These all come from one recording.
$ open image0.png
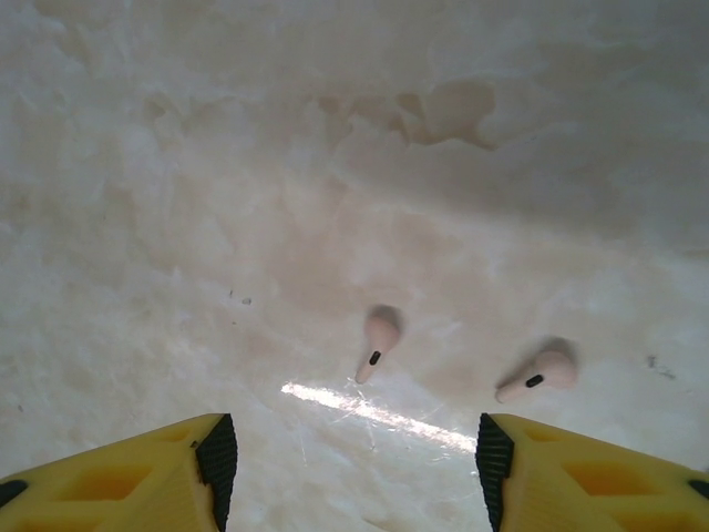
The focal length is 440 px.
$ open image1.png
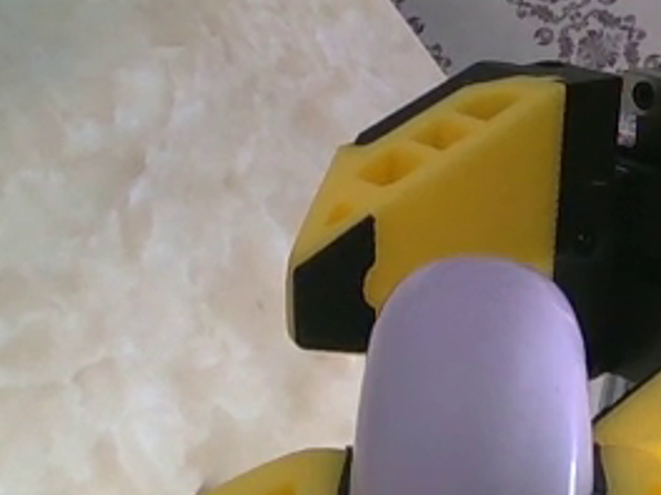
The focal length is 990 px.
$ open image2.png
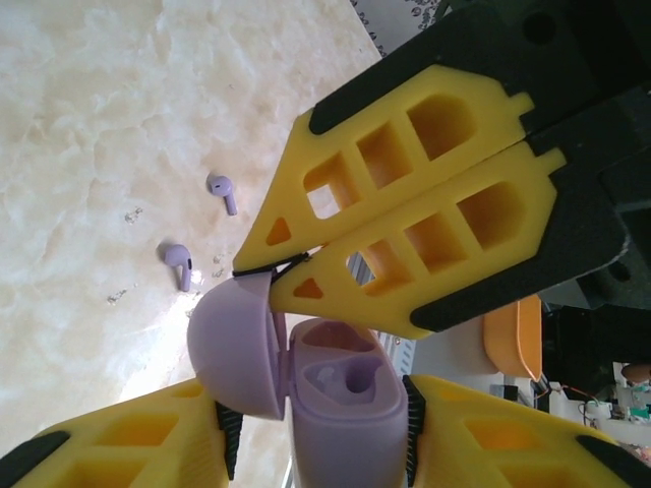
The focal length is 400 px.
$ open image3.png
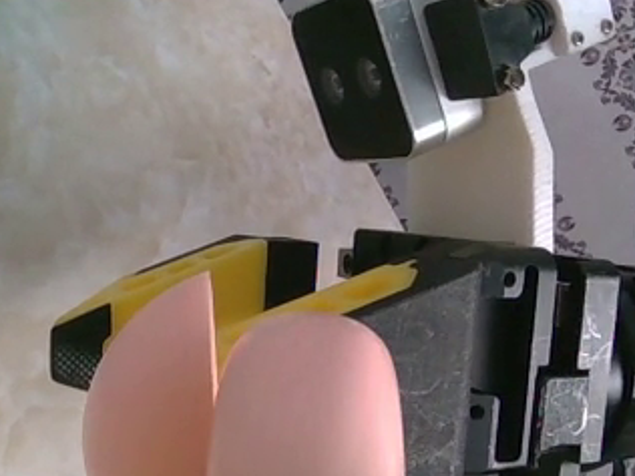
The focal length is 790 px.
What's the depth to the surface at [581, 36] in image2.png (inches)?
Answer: 2.7 inches
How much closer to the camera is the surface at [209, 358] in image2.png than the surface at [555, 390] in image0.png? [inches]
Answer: 4.3 inches
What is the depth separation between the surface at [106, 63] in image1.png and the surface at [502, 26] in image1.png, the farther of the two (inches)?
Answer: 11.2 inches
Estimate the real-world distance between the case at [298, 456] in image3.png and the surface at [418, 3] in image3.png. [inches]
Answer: 5.2 inches
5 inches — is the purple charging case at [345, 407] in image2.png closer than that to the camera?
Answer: Yes
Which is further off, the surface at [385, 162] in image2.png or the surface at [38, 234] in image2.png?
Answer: The surface at [38, 234] in image2.png
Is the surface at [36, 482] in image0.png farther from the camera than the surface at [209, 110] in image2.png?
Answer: No
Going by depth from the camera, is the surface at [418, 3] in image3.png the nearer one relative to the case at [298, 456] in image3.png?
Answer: No
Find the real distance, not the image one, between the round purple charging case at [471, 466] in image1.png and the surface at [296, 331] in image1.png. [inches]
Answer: 3.2 inches
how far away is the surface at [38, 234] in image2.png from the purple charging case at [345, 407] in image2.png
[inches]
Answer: 8.6 inches
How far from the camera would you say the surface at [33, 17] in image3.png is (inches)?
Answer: 15.5 inches
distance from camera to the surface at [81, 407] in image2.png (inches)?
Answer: 8.7 inches
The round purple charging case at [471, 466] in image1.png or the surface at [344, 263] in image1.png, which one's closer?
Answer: The round purple charging case at [471, 466] in image1.png
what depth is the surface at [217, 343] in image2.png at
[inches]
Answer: 2.7 inches
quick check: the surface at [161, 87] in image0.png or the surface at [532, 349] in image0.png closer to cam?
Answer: The surface at [532, 349] in image0.png
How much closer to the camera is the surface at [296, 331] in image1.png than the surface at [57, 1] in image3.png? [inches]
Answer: 10.2 inches
